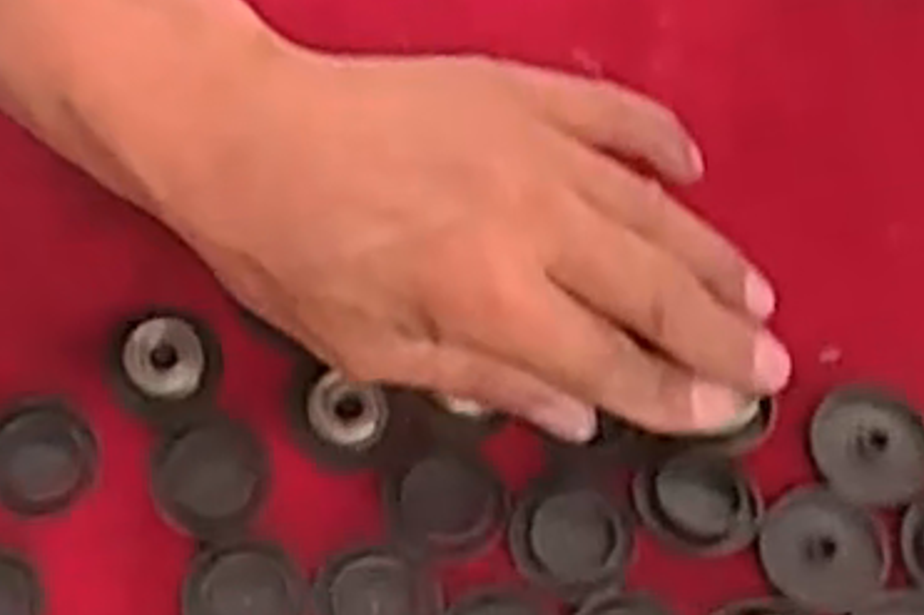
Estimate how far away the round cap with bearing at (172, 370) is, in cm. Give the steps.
Edge pixels: (110, 362), (222, 362)
True span ~ 3.0 cm
Span in the image = 222 - 110 = 112 px
Focal length ~ 1580 px
Distance = focal length * true span / span in the image = 1580 * 3.0 / 112 = 42.3 cm
